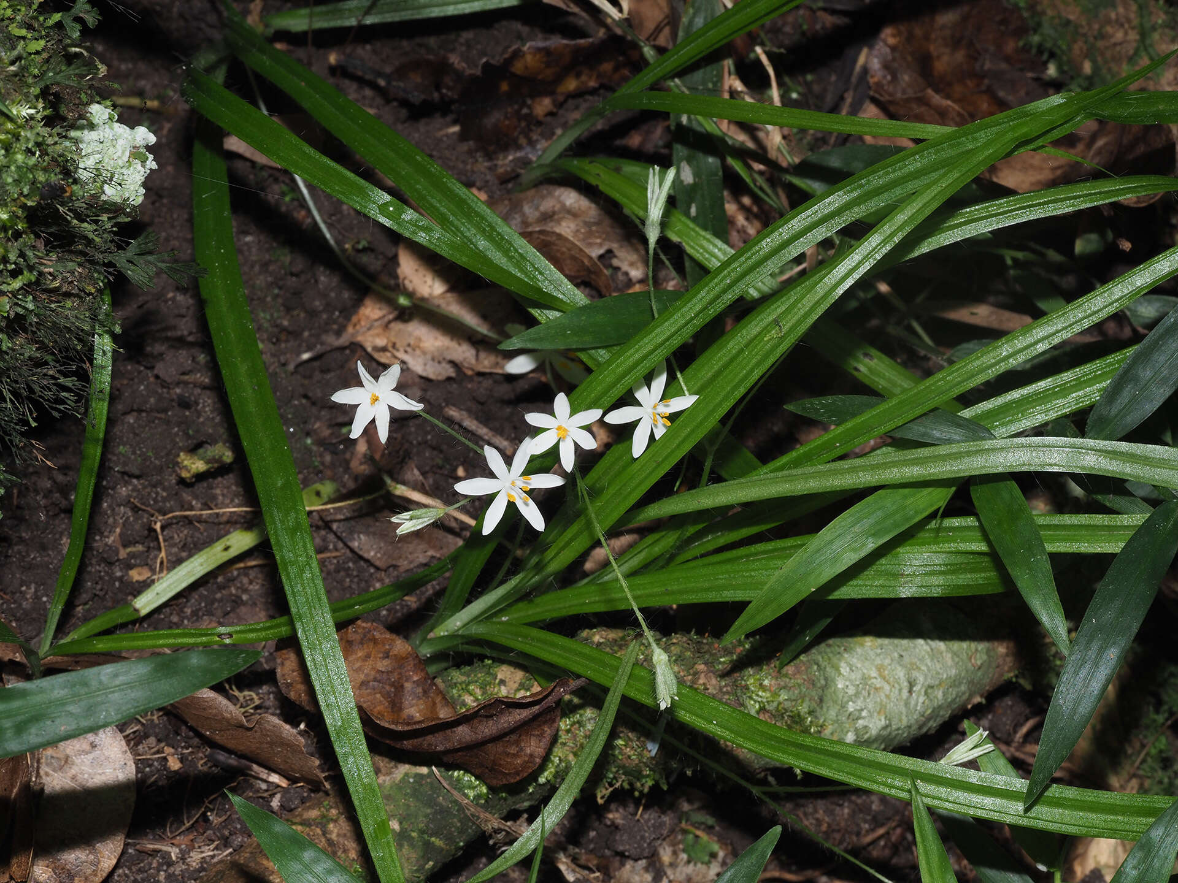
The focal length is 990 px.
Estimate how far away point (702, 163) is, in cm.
23.5
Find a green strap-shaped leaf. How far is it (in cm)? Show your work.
Position in the image: (84, 469)
Endpoints: (45, 652), (108, 289)
Size in pixels = sqrt((108 - 45)**2 + (652 - 289)**2) = 368 px
Actual size ~ 7.6 cm
Depth = focal length * actual size / size in pixels = 990 * 7.6 / 368 = 20.4 cm
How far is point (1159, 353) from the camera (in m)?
0.187
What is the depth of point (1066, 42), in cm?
28.2
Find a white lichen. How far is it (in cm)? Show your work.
Position in the image: (112, 157)
Endpoints: (89, 106), (133, 205)
Size in pixels = sqrt((133 - 89)**2 + (205 - 106)**2) = 108 px
Actual size ~ 2.1 cm
Depth = focal length * actual size / size in pixels = 990 * 2.1 / 108 = 19.2 cm
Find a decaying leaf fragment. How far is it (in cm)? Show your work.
Position in the image: (429, 709)
Endpoints: (278, 652), (546, 749)
Size in pixels = sqrt((546 - 278)**2 + (749 - 652)**2) = 285 px
Actual size ~ 5.7 cm
Depth = focal length * actual size / size in pixels = 990 * 5.7 / 285 = 19.8 cm
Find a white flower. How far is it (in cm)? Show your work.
Position in the image: (509, 487)
Endpoints: (457, 483), (563, 483)
Size in pixels = 563 - 457 = 106 px
Actual size ~ 1.9 cm
Depth = focal length * actual size / size in pixels = 990 * 1.9 / 106 = 17.7 cm
